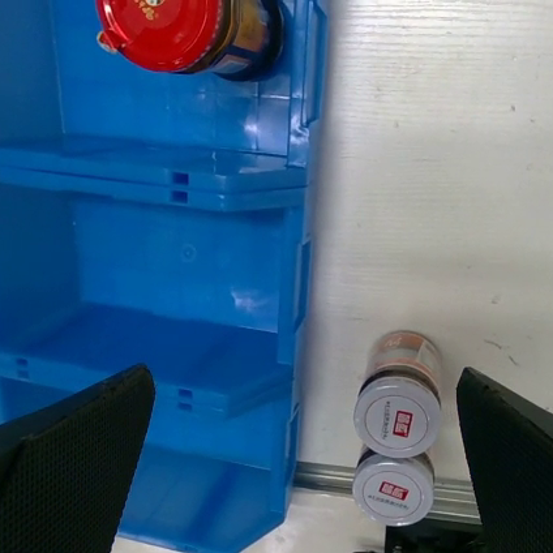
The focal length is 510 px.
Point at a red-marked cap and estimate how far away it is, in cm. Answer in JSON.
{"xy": [163, 35], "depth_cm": 25.5}
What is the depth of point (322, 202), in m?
0.411
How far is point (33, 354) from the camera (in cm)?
39.2
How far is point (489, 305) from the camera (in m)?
0.415
